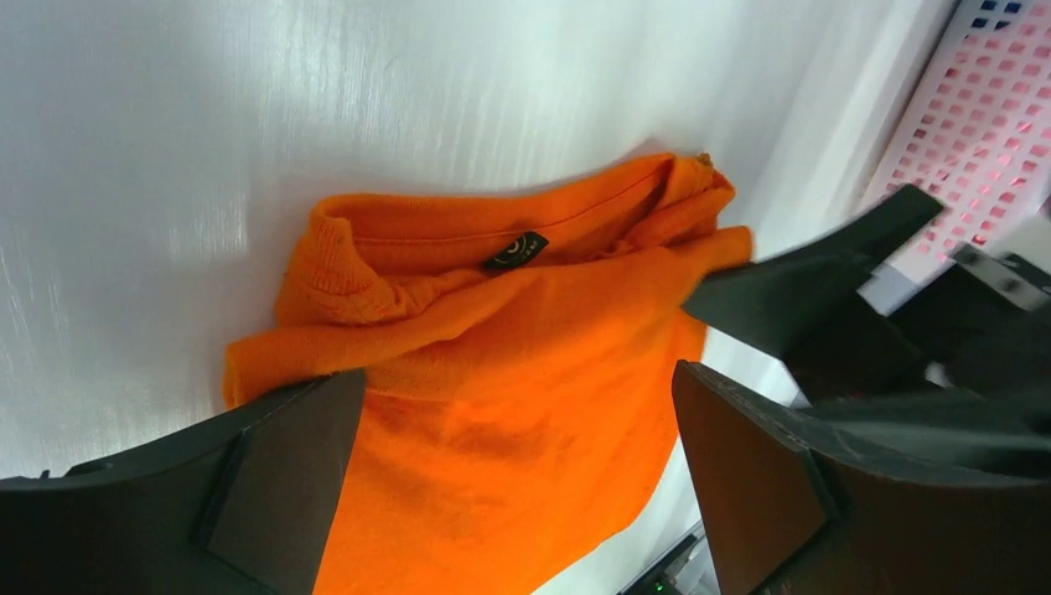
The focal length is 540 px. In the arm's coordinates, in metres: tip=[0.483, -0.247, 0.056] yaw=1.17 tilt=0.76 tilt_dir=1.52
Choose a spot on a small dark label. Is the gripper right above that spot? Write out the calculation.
Small dark label: at (514, 252)
Spot straight below the gripper: (489, 345)
Error right in the image ≈ 0.024 m
Error up in the image ≈ 0.016 m
Image right, in the arm's axes = (cos(yaw), sin(yaw)) = (cos(1.17), sin(1.17)) = (0.390, 0.921)
Image up, in the arm's axes = (-sin(yaw), cos(yaw)) = (-0.921, 0.390)
Move = error right · image right + error up · image up = 0.024 · (0.390, 0.921) + 0.016 · (-0.921, 0.390) = (-0.005, 0.028) m
Goal = tip + move = (0.483, -0.247) + (-0.005, 0.028) = (0.478, -0.219) m
Length of the move = √((-0.005)² + 0.028²) = 0.028 m
Lined up (within 0.02 m)? 0.028 ≥ 0.02, so no
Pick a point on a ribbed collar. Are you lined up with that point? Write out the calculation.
Ribbed collar: at (335, 254)
Spot straight below the gripper: (489, 345)
Error right in the image ≈ -0.033 m
Error up in the image ≈ 0.040 m
Image right, in the arm's axes = (cos(yaw), sin(yaw)) = (cos(1.17), sin(1.17)) = (0.390, 0.921)
Image up, in the arm's axes = (-sin(yaw), cos(yaw)) = (-0.921, 0.390)
Move = error right · image right + error up · image up = -0.033 · (0.390, 0.921) + 0.040 · (-0.921, 0.390) = (-0.050, -0.015) m
Goal = tip + move = (0.483, -0.247) + (-0.050, -0.015) = (0.433, -0.262) m
Length of the move = √((-0.050)² + (-0.015)²) = 0.052 m
Lined up (within 0.02 m)? 0.052 ≥ 0.02, so no
